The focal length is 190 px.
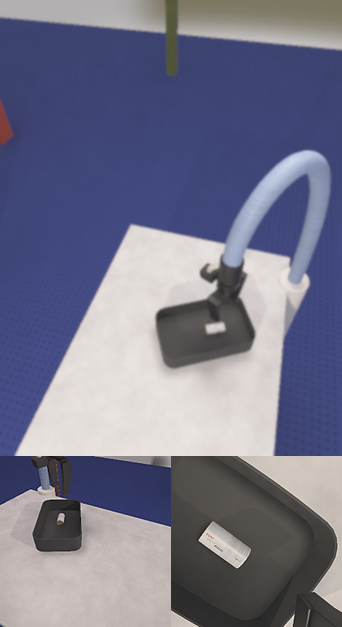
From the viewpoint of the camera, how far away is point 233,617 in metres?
0.230

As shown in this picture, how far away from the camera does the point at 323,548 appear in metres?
0.199

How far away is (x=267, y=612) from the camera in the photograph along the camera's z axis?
0.229 metres

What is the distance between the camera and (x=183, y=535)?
20.4 cm

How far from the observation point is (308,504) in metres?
0.219
